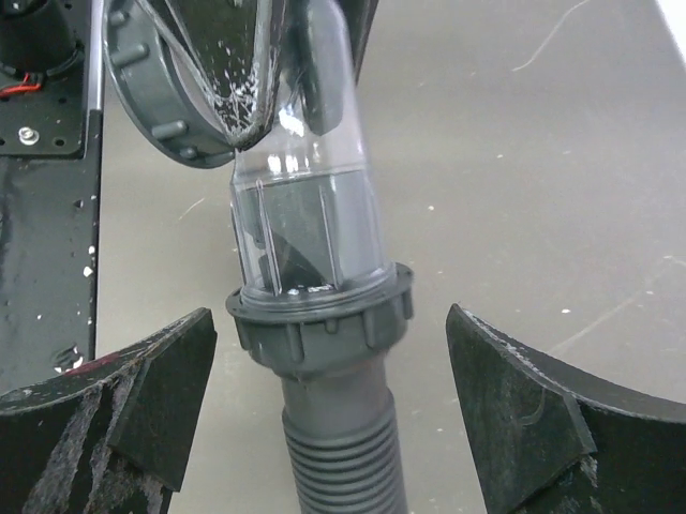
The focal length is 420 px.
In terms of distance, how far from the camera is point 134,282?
0.320m

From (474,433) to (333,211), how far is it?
78 mm

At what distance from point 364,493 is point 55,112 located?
1.211ft

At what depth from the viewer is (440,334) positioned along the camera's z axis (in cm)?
36.2

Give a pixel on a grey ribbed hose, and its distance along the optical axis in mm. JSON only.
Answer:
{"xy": [343, 450], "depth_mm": 146}

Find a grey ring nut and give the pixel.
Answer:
[322, 321]

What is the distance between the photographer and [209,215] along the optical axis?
1.148ft

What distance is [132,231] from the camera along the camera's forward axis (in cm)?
33.2

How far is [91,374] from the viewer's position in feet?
0.286

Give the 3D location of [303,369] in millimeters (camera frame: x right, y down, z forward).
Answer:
(-12, 34, 132)

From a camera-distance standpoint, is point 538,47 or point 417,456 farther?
point 538,47

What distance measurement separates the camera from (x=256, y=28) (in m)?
0.109

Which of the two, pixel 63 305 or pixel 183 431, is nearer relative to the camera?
pixel 183 431

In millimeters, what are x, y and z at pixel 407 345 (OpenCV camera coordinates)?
(54, 71, 352)

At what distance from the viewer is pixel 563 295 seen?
402 millimetres

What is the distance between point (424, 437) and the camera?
0.331m

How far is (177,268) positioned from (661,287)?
47.4 cm

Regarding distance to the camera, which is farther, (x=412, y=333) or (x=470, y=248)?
(x=470, y=248)

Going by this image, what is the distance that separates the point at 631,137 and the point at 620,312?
0.225 metres
